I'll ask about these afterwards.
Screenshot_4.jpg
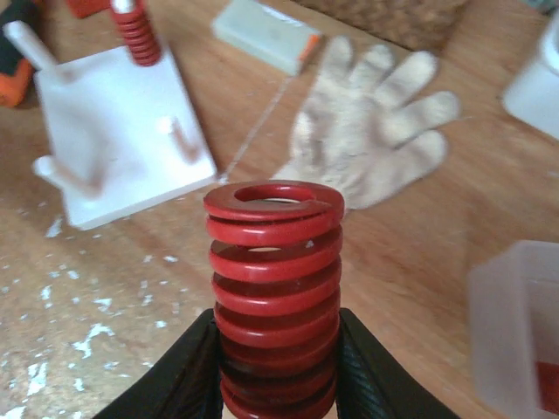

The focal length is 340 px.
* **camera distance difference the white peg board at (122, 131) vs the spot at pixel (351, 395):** 21.4 cm
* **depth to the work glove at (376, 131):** 29.4 cm
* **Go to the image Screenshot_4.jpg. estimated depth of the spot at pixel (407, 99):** 31.7 cm
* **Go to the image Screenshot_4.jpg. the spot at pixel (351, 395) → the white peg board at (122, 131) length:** 28.2 cm
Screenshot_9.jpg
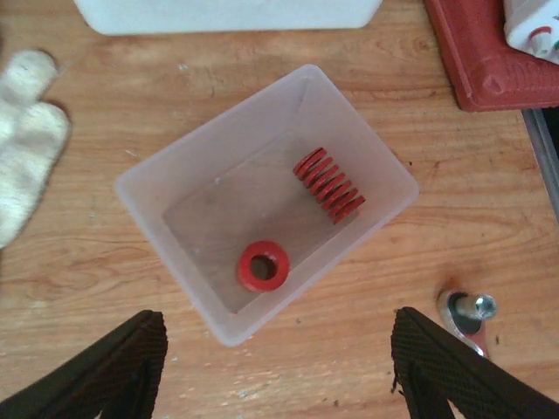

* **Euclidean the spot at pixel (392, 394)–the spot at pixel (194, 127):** 24.9 cm
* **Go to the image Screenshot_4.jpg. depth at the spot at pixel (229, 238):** 6.1 cm
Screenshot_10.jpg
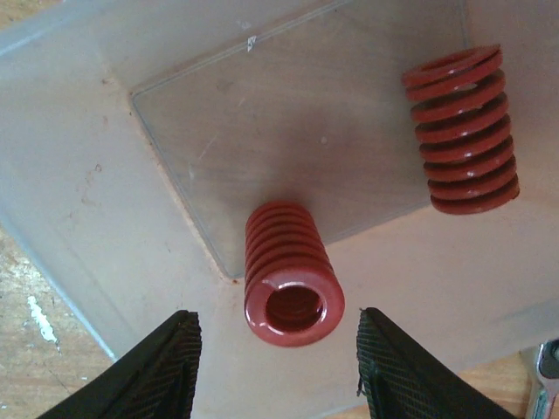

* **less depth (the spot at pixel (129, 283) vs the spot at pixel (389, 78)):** the spot at pixel (389, 78)
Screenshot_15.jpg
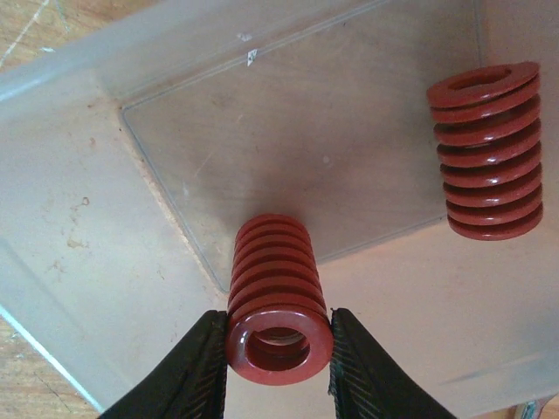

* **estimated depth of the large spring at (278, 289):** 9.3 cm
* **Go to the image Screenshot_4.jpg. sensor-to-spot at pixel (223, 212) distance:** 6.1 cm
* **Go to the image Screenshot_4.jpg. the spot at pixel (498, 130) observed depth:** 31.4 cm
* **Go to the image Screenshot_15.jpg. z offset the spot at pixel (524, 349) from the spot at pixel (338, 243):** 4.0 cm
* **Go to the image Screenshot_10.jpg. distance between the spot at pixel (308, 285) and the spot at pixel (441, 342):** 12.4 cm
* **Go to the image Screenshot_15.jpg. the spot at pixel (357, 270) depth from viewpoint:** 15.3 cm
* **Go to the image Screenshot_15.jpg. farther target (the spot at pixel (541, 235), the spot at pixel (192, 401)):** the spot at pixel (541, 235)
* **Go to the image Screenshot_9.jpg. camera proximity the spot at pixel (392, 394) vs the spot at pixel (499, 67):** the spot at pixel (392, 394)
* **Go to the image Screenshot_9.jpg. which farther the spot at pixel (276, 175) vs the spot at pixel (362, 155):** the spot at pixel (276, 175)
